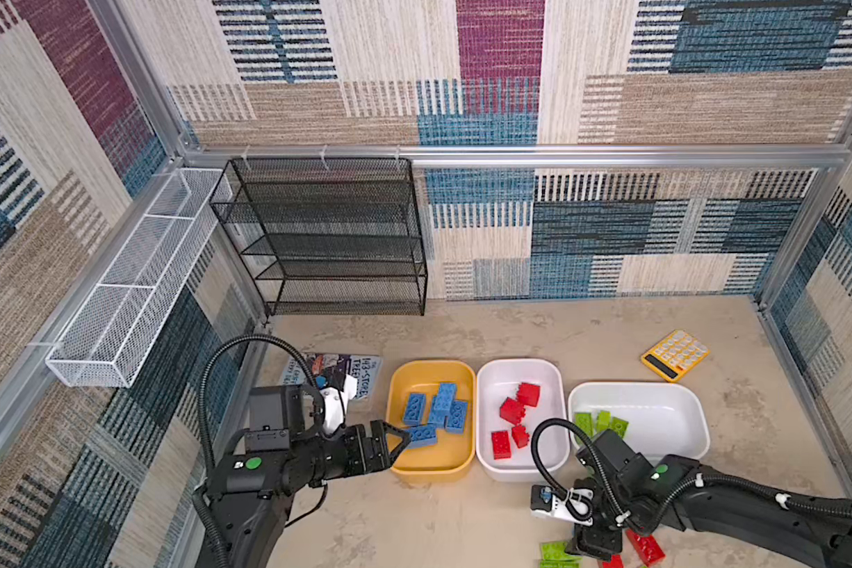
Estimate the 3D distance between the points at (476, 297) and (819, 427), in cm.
78.6
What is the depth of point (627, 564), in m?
0.848
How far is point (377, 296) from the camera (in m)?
1.259
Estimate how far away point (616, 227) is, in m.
1.144
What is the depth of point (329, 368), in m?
1.084
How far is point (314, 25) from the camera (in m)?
0.809
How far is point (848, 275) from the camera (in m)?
0.999
